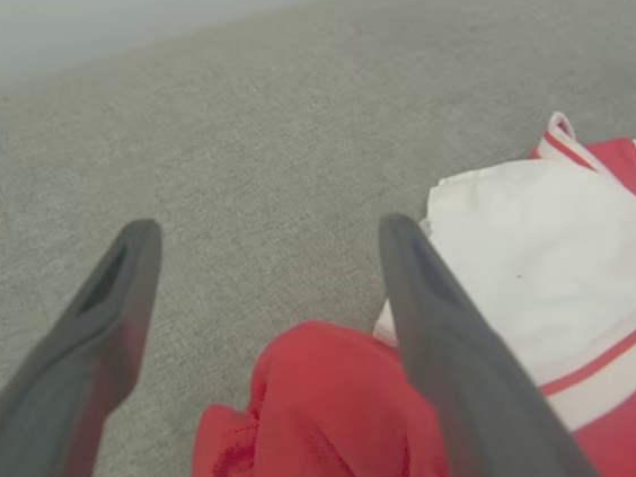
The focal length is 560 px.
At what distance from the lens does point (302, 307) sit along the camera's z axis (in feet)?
0.806

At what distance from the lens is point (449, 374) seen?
77mm

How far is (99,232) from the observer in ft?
0.870

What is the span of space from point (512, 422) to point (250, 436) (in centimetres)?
11.7

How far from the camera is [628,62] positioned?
382 mm

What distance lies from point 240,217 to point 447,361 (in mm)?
207

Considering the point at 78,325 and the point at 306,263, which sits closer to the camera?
the point at 78,325

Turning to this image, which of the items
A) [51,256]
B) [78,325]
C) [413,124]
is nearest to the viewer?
[78,325]

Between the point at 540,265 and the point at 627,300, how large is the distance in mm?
35

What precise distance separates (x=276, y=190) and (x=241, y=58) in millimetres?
137

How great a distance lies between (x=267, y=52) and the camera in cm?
37.8

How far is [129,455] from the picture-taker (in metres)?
0.205

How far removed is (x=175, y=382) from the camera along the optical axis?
223 mm

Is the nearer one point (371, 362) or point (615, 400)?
point (371, 362)

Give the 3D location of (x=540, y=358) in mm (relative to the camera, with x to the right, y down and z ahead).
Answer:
(80, 43, 206)

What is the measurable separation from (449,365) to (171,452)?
160mm

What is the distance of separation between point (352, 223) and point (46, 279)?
0.476 ft

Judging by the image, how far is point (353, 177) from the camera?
0.295m

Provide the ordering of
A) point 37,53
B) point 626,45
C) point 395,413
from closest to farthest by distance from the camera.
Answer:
point 395,413, point 626,45, point 37,53

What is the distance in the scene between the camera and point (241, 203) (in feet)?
0.920

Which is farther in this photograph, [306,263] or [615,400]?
[306,263]

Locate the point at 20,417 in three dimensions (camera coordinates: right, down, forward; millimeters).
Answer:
(-35, 21, 65)

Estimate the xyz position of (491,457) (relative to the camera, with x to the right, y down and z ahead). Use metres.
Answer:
(0.020, 0.025, 0.067)
